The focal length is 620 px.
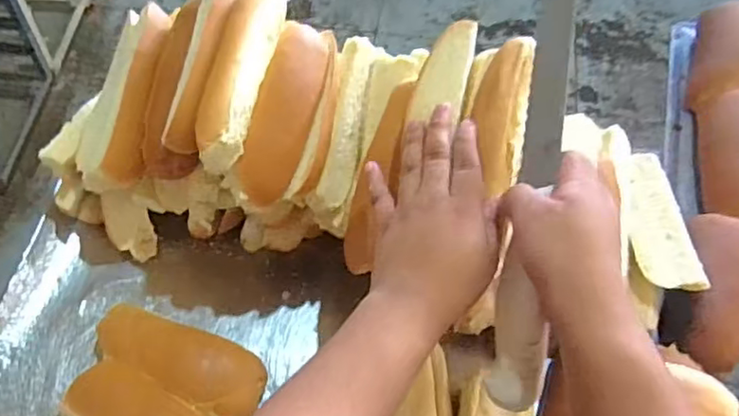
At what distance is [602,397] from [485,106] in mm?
207

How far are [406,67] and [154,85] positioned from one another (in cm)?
21.0

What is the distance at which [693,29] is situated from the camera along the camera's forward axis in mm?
810

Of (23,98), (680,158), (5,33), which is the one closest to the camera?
(680,158)

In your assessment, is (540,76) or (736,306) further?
(736,306)

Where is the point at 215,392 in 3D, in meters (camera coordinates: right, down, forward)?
(-0.128, 0.153, 0.492)

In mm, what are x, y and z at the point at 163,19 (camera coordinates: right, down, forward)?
(-182, -165, 539)

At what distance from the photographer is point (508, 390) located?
0.402 metres

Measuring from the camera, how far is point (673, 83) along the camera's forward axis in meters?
0.779

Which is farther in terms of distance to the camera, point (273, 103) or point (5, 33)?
point (5, 33)

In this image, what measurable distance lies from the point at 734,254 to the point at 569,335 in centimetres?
31.1

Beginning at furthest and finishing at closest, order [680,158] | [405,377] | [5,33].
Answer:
[5,33] > [680,158] > [405,377]

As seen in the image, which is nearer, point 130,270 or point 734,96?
point 130,270

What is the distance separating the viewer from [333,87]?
1.696 ft

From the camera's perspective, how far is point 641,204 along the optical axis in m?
0.627

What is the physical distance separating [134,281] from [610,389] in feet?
1.380

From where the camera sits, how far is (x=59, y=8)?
1877mm

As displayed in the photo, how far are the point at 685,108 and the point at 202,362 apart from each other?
57.8 cm

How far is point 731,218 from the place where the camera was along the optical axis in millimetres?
621

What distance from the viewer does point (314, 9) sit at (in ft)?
6.932

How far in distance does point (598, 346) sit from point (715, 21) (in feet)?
1.852

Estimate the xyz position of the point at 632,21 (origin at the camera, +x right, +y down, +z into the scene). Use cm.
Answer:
(77.0, -55.5, 211.5)

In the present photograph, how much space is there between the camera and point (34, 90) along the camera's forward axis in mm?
1749
